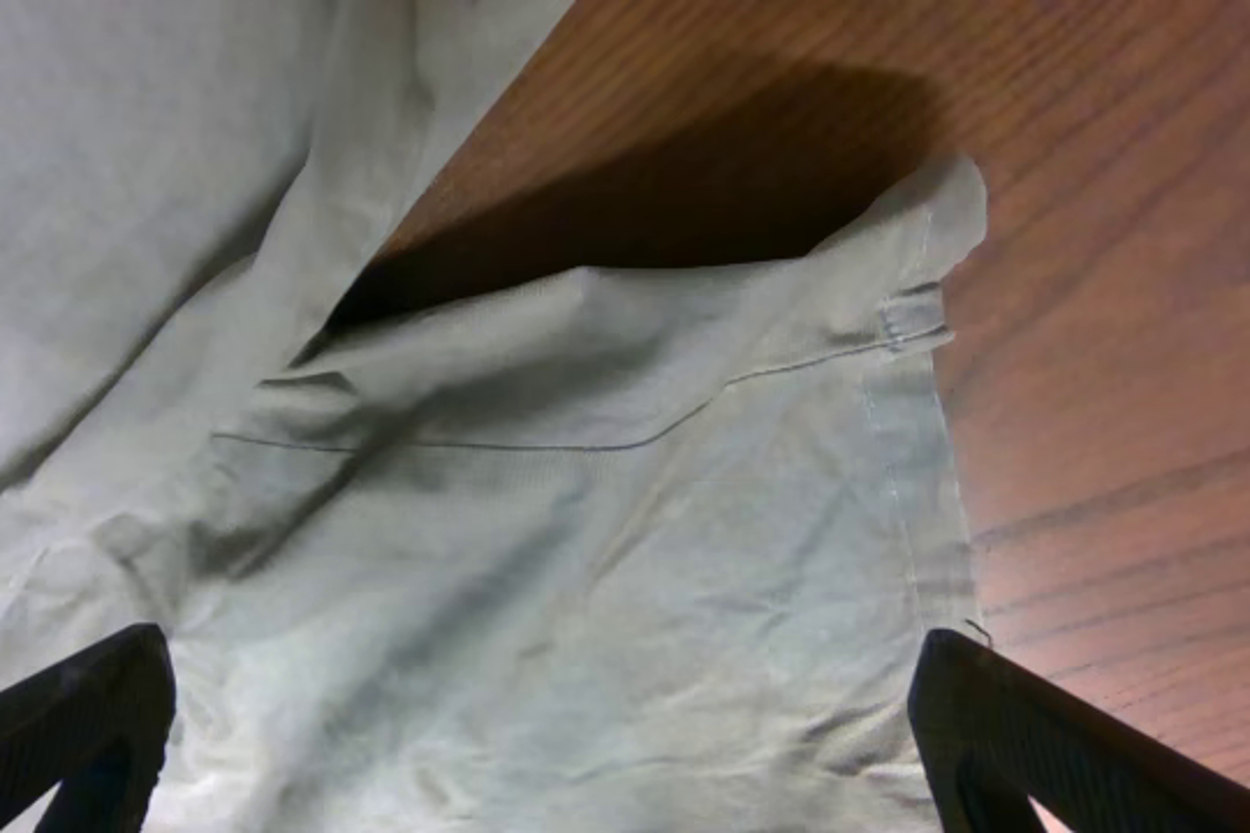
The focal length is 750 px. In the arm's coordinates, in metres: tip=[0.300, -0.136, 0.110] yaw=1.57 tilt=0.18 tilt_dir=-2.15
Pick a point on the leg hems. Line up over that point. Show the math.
Leg hems: pixel (917, 463)
Where the gripper would land: (605, 405)
Error right in the image: about 0.083 m
Error up in the image: about -0.013 m
Image right, in the arm's axes = (cos(yaw), sin(yaw)) = (cos(1.57), sin(1.57)) = (0.001, 1.000)
Image up, in the arm's axes = (-sin(yaw), cos(yaw)) = (-1.000, 0.001)
Move = error right * image right + error up * image up = 0.083 * (0.001, 1.000) + (-0.013) * (-1.000, 0.001) = (0.013, 0.083) m
Goal = tip + move = (0.300, -0.136) + (0.013, 0.083) = (0.313, -0.053) m
Length of the move = sqrt(0.013^2 + 0.083^2) = 0.084 m
Lined up to begin with (within 0.02 m)? 0.084 >= 0.02, so no
